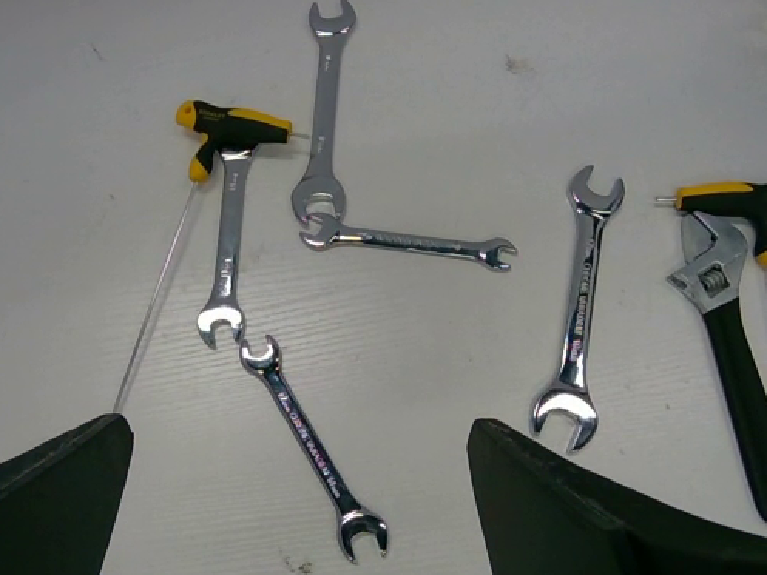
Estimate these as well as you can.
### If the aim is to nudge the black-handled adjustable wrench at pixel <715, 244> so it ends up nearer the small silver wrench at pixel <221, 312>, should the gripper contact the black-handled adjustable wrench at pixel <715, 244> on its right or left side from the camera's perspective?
Right.

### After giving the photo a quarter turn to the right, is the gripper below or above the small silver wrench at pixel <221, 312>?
Below.

